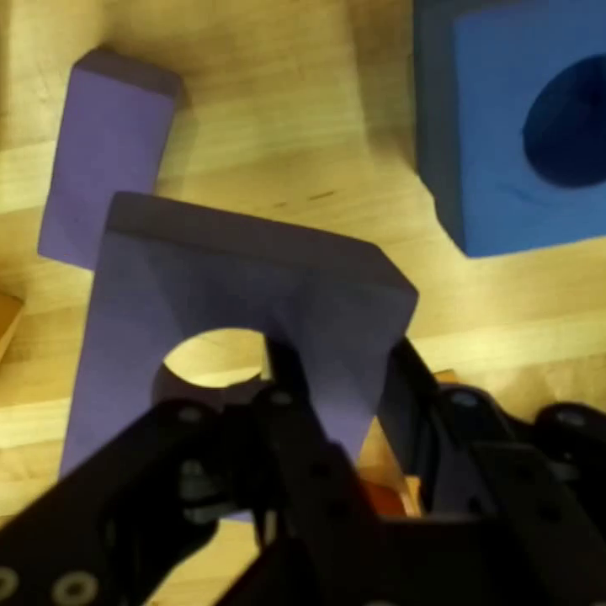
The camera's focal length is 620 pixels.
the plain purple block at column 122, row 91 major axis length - 8.1 cm
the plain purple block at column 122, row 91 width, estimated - 3.7 cm
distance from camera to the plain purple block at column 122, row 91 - 21.3 cm
